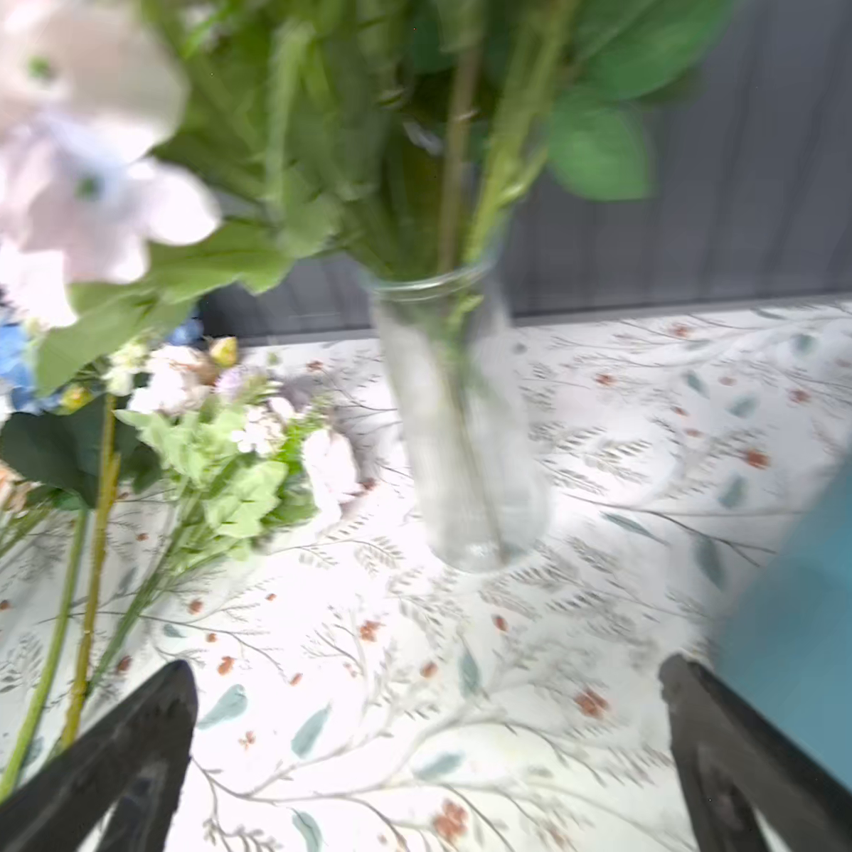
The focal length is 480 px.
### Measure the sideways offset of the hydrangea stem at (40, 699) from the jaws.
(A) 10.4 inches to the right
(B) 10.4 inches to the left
B

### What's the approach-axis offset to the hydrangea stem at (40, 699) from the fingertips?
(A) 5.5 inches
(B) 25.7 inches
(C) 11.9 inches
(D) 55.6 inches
A

